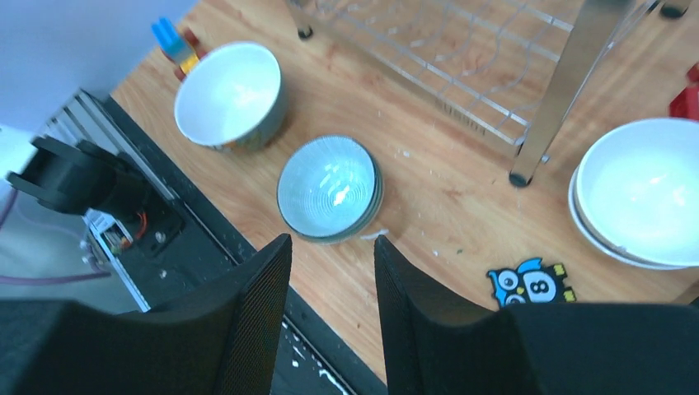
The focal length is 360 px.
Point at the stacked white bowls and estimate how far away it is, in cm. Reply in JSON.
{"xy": [646, 193], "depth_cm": 30.8}
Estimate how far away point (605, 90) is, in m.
0.392
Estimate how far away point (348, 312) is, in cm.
39.1
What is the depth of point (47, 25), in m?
0.576
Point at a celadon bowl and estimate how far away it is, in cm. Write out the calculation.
Pixel: (330, 188)
Endpoints: (290, 228), (367, 151)
Apparent span = sqrt((367 - 290)^2 + (228 - 151)^2) = 109 px
Physical span: about 11.2 cm
Distance = focal length * physical span / apparent span = 360 * 11.2 / 109 = 37.0 cm
